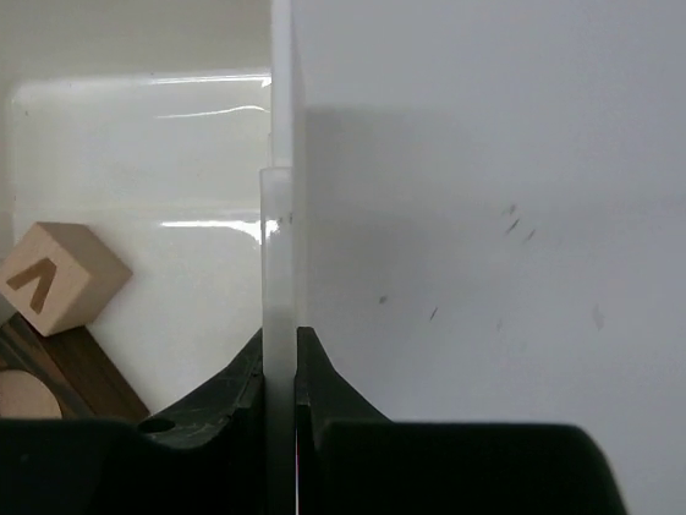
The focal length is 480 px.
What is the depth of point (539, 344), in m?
0.315
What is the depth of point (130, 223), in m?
0.201
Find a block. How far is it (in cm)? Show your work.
Location: (59, 275)
Opposite edges: (22, 238), (98, 314)
Apparent span = √((98 − 22)² + (314 − 238)²) = 107 px
Actual span ≈ 4.1 cm
Distance from the camera = focal length × actual span ÷ apparent span = 480 × 4.1 ÷ 107 = 18.4 cm
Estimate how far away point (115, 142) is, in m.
0.200
